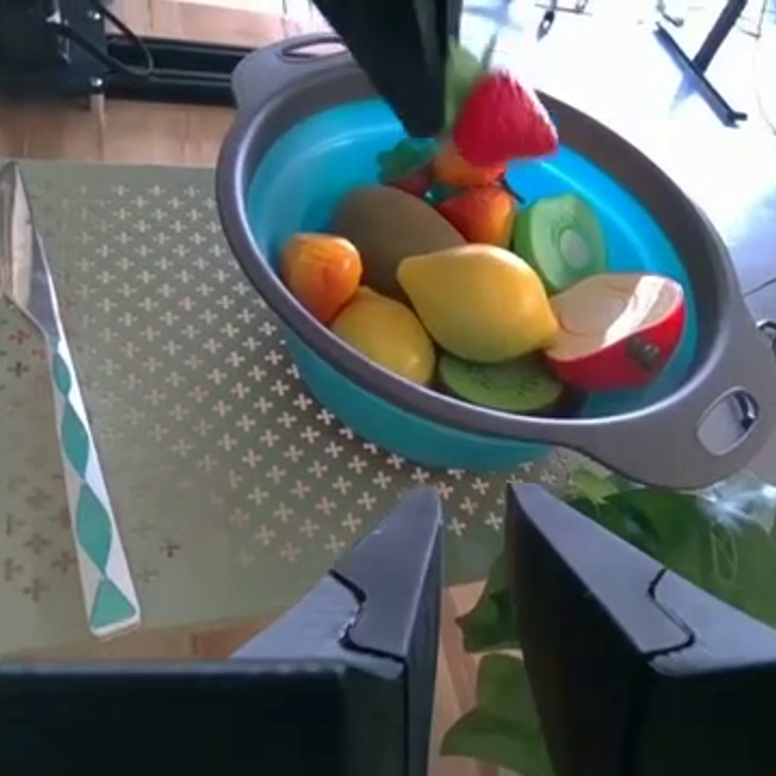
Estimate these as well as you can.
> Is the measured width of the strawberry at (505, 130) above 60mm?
no
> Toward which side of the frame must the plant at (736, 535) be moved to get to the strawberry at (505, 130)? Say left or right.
left
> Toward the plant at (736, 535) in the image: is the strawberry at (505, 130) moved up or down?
down
